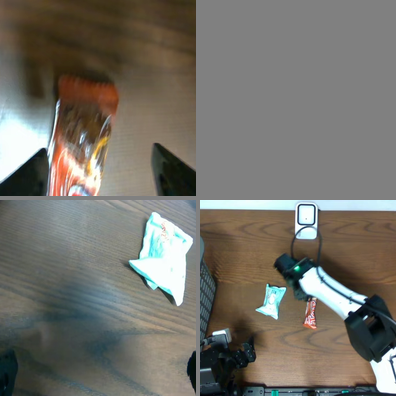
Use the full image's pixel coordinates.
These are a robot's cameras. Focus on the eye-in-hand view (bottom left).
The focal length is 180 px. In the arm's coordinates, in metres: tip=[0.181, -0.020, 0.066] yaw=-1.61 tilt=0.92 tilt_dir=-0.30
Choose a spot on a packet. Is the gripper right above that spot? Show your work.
Packet: at (163, 257)
Going straight down, the gripper lands at: (73, 368)
Gap right in the picture ≈ 0.098 m
Gap up in the picture ≈ 0.130 m
Picture right, in the arm's axes = (cos(yaw), sin(yaw)) = (cos(-1.61), sin(-1.61)) = (-0.039, -0.999)
Picture up, in the arm's axes = (-sin(yaw), cos(yaw)) = (0.999, -0.039)
Move = gap right * picture right + gap up * picture up = 0.098 * (-0.039, -0.999) + 0.130 * (0.999, -0.039) = (0.126, -0.103) m
Target = tip + move = (0.181, -0.020) + (0.126, -0.103) = (0.307, -0.123) m
Distance to move = sqrt(0.126^2 + (-0.103)^2) = 0.163 m
Lined up (within 0.02 m)? 0.163 >= 0.02, so no
